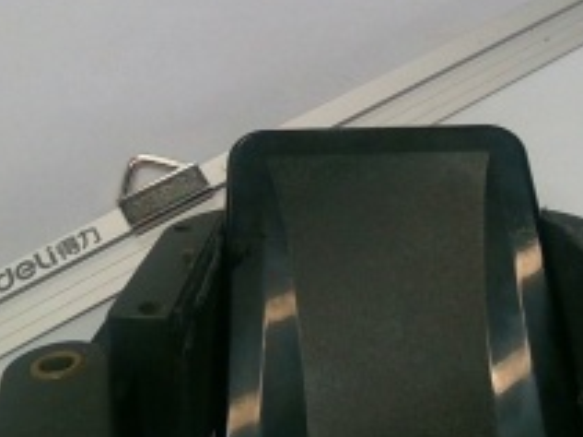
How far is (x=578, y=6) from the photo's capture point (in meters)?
0.157

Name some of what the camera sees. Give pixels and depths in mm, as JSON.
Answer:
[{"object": "black eraser", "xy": [382, 360], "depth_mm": 78}, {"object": "whiteboard", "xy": [451, 70], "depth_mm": 146}]

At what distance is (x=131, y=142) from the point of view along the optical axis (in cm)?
15.1

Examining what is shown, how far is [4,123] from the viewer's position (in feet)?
0.516

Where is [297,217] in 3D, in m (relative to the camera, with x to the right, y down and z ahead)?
(0.001, 0.000, 0.091)

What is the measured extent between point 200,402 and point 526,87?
4.49 inches

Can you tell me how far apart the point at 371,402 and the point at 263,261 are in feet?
0.084

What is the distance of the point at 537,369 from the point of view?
0.078 meters

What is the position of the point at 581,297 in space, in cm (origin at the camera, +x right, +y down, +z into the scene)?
(4.0, 1.1, 8.0)

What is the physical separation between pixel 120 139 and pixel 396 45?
76mm

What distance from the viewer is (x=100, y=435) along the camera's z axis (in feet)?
0.188

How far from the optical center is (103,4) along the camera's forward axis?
177 mm

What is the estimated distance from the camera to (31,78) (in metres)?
0.164

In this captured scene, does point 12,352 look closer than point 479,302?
No

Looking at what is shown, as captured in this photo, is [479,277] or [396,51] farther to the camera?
[396,51]

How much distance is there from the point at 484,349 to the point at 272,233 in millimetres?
35

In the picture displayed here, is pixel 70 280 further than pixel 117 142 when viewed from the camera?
No

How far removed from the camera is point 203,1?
175mm
